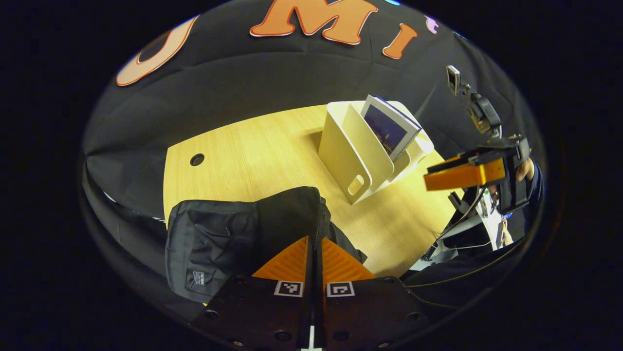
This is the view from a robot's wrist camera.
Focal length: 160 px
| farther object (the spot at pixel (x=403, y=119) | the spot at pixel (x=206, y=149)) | the spot at pixel (x=206, y=149) |
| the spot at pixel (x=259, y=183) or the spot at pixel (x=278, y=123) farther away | the spot at pixel (x=278, y=123) |
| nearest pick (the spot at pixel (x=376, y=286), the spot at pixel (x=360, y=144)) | the spot at pixel (x=376, y=286) |
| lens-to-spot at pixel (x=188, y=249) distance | 8.7 in |
